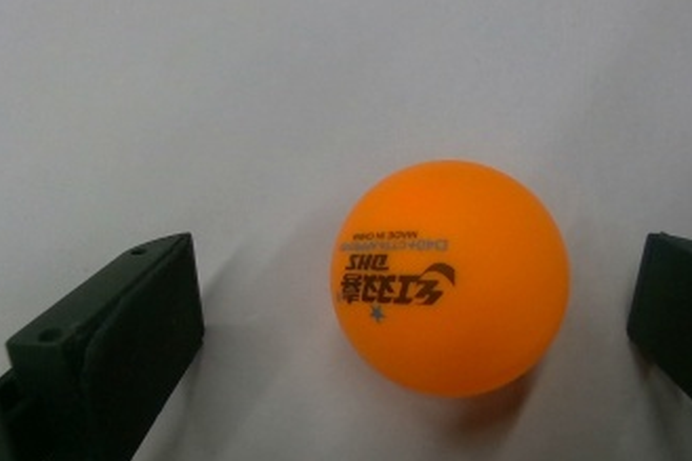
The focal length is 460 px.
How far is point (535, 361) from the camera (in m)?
0.070
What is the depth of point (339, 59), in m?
0.129
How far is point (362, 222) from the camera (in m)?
0.071
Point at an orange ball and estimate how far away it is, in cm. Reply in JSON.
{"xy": [451, 255], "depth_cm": 6.2}
